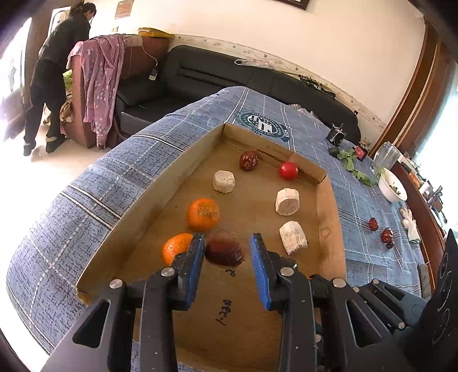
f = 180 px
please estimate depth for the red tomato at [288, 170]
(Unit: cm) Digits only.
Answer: 26.8
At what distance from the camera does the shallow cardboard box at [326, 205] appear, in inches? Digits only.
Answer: 9.4
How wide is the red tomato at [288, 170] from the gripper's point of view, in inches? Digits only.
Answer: 1.3
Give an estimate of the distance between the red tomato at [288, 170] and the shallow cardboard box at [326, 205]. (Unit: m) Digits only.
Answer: 0.082
